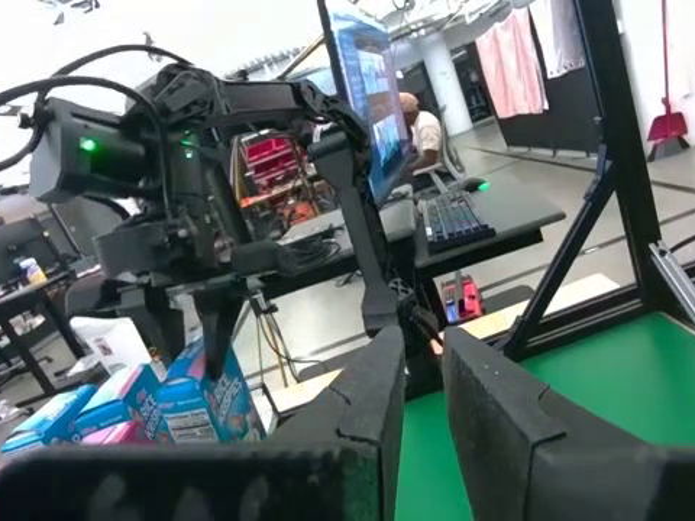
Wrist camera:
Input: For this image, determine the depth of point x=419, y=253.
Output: The depth is 110.7 centimeters.
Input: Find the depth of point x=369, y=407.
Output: Around 6.7 centimeters.
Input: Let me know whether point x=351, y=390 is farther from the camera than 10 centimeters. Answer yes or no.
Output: no
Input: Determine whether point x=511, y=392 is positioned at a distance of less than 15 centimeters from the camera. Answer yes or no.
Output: yes
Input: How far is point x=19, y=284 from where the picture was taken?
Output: Roughly 384.1 centimeters.
